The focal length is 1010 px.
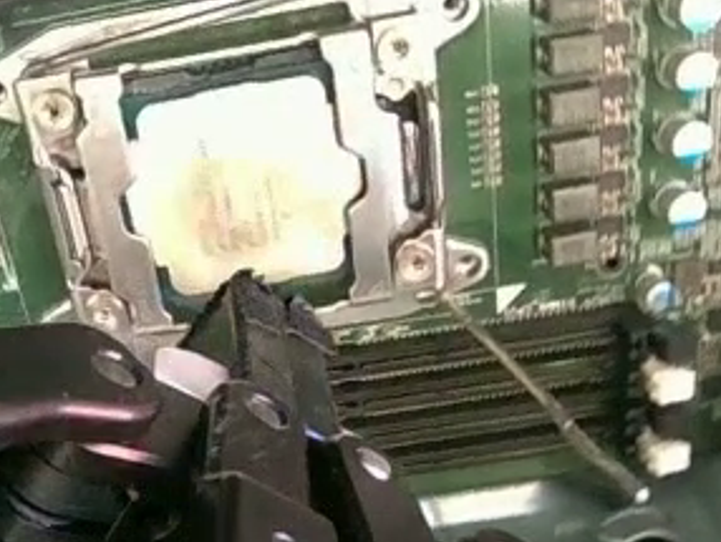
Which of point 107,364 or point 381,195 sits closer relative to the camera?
point 107,364

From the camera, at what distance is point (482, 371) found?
9.56 inches

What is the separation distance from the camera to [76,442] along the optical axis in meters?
0.100

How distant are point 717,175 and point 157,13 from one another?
123 mm

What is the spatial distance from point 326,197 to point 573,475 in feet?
0.332

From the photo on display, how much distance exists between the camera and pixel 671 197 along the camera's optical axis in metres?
0.227

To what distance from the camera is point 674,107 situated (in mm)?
224

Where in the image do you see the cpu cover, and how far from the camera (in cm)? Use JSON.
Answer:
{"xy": [97, 213], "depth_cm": 20.9}

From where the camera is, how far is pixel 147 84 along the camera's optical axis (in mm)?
202

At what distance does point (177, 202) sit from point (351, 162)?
1.44 inches

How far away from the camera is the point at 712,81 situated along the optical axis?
0.705 ft

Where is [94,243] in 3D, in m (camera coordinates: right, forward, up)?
(-0.057, 0.212, 0.006)

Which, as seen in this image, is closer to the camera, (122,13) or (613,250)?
(122,13)

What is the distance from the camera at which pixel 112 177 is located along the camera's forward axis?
0.205 m

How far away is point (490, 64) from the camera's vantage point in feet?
0.705

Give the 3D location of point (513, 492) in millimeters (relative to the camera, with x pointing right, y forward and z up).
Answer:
(38, 260, -57)

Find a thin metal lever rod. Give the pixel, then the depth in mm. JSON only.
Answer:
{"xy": [533, 384], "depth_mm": 246}

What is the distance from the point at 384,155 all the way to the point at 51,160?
6.8 cm

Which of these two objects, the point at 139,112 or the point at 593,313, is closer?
the point at 139,112
